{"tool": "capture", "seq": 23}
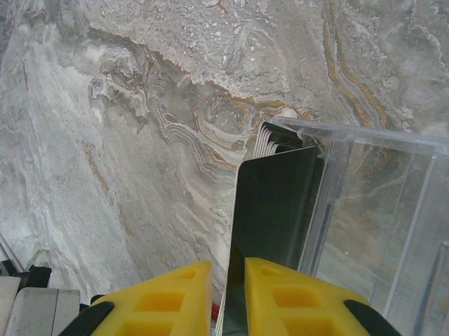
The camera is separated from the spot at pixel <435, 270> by 11.4 cm.
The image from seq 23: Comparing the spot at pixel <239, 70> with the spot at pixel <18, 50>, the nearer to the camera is the spot at pixel <239, 70>.
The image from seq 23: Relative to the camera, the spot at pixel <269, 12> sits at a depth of 16.1 cm.
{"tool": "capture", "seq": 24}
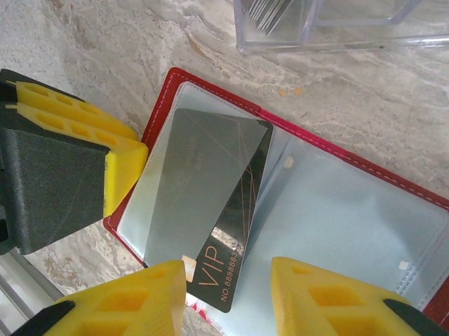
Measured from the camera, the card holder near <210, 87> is 14.5 cm away.
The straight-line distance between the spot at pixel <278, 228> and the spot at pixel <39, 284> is 18.9 cm.
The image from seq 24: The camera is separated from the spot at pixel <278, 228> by 12.3 cm.
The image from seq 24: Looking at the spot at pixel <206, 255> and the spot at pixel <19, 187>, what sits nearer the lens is the spot at pixel <19, 187>.
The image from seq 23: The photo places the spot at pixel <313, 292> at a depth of 6.9 cm.
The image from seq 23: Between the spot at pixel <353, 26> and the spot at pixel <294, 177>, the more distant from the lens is the spot at pixel <353, 26>.
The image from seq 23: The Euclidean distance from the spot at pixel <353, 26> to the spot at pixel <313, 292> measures 12.8 cm.
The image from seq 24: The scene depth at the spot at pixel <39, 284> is 20.1 cm.
